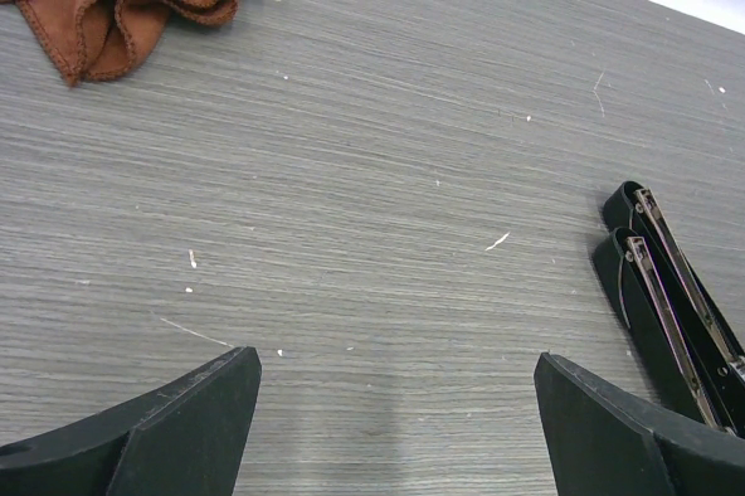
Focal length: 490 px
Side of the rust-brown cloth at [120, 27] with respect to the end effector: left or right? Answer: Hmm, left.
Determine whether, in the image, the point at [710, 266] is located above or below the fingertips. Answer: In the image, the point at [710, 266] is above the fingertips.
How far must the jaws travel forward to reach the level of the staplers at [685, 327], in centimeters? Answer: 11.3 centimeters forward.
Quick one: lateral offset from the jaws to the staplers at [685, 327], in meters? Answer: 0.189 meters right, approximately.
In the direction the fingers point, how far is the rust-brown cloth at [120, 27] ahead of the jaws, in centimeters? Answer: Something like 20.5 centimeters.
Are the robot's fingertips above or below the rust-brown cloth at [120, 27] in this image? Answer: In the image, the robot's fingertips are below the rust-brown cloth at [120, 27].
